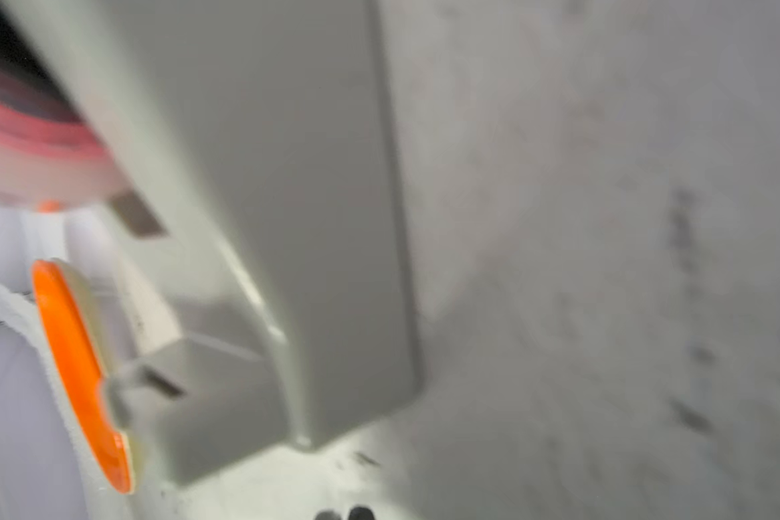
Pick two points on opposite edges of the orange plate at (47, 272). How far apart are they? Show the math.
Physical size ≈ 14.8 cm
Edges: (39, 260), (124, 492)
Size in pixels = √((124 − 39)² + (492 − 260)²) = 247 px
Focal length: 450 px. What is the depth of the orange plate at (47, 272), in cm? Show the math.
Depth = focal length × physical size ÷ size in pixels = 450 × 14.8 ÷ 247 = 27.0 cm
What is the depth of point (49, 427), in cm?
74.3
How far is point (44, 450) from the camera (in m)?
0.729
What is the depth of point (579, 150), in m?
0.049
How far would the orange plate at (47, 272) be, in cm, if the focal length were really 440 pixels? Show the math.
Depth = focal length × physical size ÷ size in pixels = 440 × 14.8 ÷ 247 = 26.4 cm
